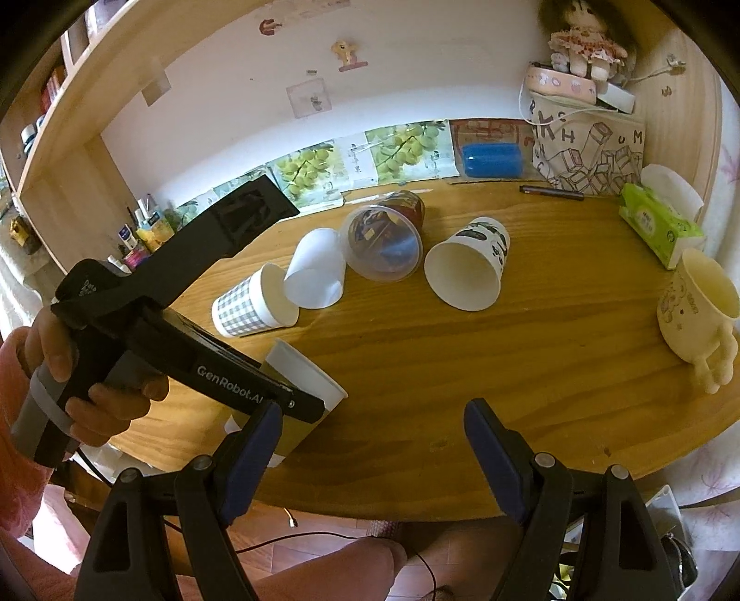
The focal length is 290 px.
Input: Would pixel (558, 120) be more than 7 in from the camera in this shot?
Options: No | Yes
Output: Yes
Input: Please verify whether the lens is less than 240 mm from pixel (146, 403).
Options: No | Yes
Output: Yes
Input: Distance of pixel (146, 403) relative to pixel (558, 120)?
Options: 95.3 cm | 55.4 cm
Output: 55.4 cm
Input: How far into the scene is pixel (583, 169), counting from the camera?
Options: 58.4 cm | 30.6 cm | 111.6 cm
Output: 30.6 cm
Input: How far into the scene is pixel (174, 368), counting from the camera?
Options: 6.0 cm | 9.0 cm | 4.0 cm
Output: 9.0 cm
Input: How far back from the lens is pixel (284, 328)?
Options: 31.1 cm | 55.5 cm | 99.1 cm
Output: 31.1 cm
